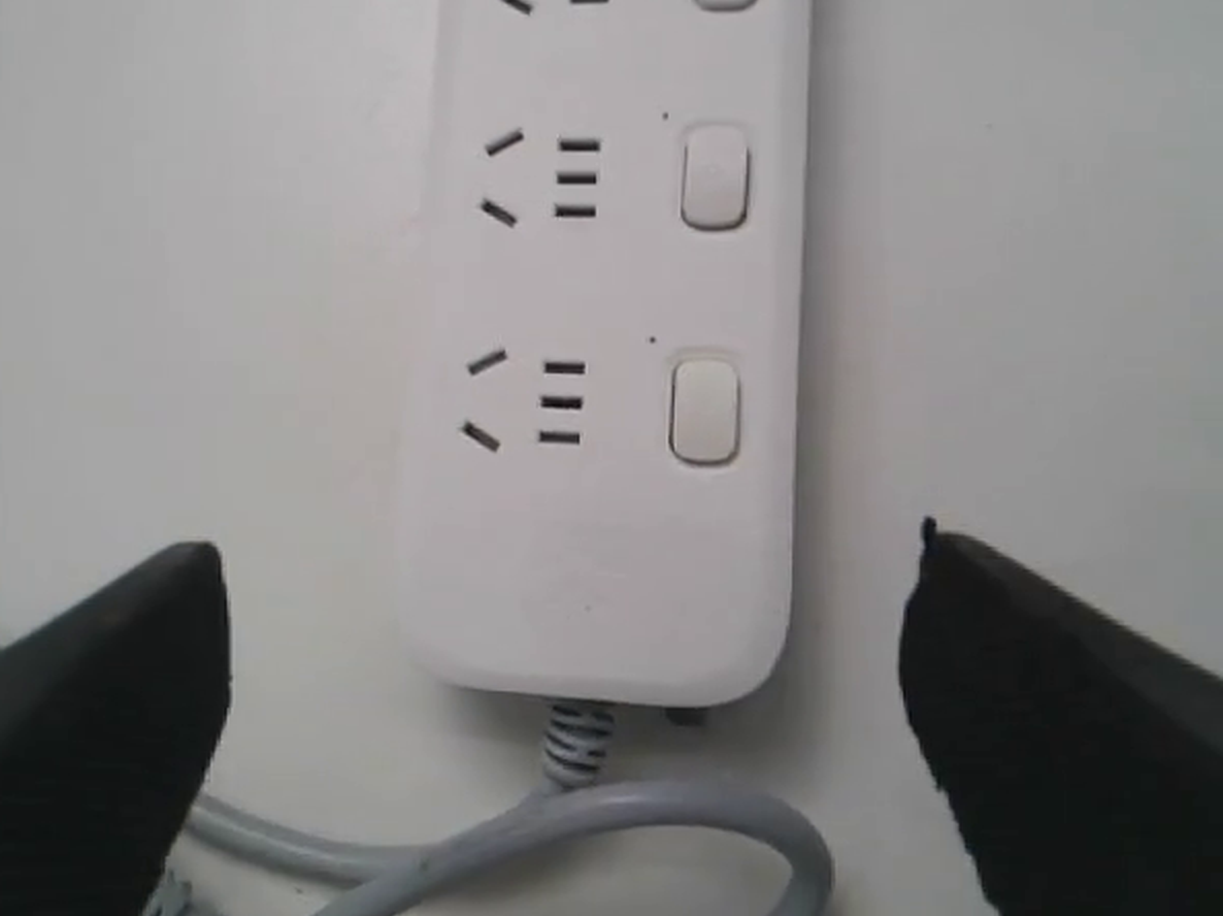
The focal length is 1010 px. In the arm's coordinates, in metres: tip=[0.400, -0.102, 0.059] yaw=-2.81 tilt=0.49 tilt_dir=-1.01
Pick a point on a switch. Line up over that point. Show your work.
Switch: at (708, 390)
Going straight down, the gripper lands at: (606, 607)
Offset right in the image ≈ 0.018 m
Offset up in the image ≈ 0.036 m
Image right, in the arm's axes = (cos(yaw), sin(yaw)) = (cos(-2.81), sin(-2.81)) = (-0.946, -0.326)
Image up, in the arm's axes = (-sin(yaw), cos(yaw)) = (0.326, -0.946)
Move = offset right · image right + offset up · image up = 0.018 · (-0.946, -0.326) + 0.036 · (0.326, -0.946) = (-0.005, -0.040) m
Target = tip + move = (0.400, -0.102) + (-0.005, -0.040) = (0.395, -0.142) m
Length of the move = √((-0.005)² + (-0.040)²) = 0.040 m
Lined up before the move (within 0.02 m)? 0.040 ≥ 0.02, so no
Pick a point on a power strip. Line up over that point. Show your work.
Power strip: at (597, 510)
Going straight down, the gripper lands at: (606, 607)
Offset right in the image ≈ -0.001 m
Offset up in the image ≈ 0.016 m
Image right, in the arm's axes = (cos(yaw), sin(yaw)) = (cos(-2.81), sin(-2.81)) = (-0.946, -0.326)
Image up, in the arm's axes = (-sin(yaw), cos(yaw)) = (0.326, -0.946)
Move = offset right · image right + offset up · image up = -0.001 · (-0.946, -0.326) + 0.016 · (0.326, -0.946) = (0.006, -0.015) m
Target = tip + move = (0.400, -0.102) + (0.006, -0.015) = (0.406, -0.117) m
Length of the move = √(0.006² + (-0.015)²) = 0.016 m
Lined up before the move (within 0.02 m)? 0.016 < 0.02, so yes
